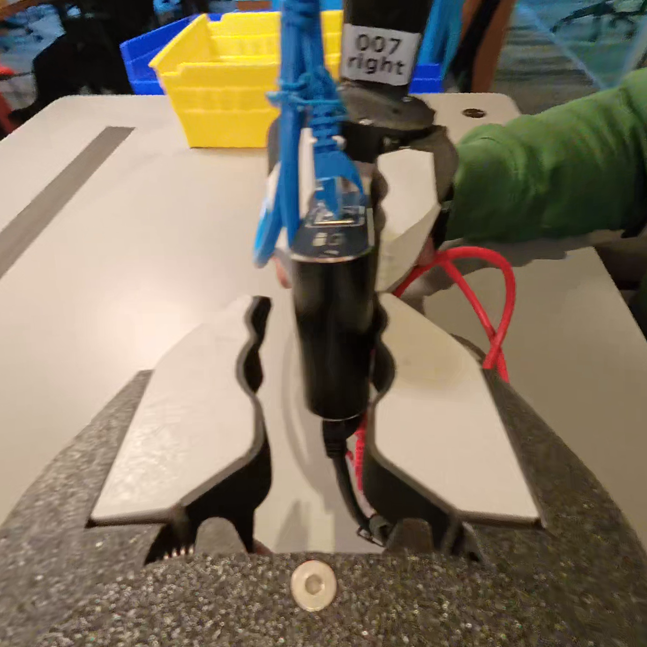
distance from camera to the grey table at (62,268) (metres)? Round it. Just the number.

0.37

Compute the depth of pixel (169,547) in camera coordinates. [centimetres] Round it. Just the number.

6

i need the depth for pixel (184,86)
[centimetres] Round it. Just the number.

45

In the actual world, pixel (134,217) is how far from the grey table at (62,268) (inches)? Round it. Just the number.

4

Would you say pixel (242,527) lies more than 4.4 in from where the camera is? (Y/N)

Y.

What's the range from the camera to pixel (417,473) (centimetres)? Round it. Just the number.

7

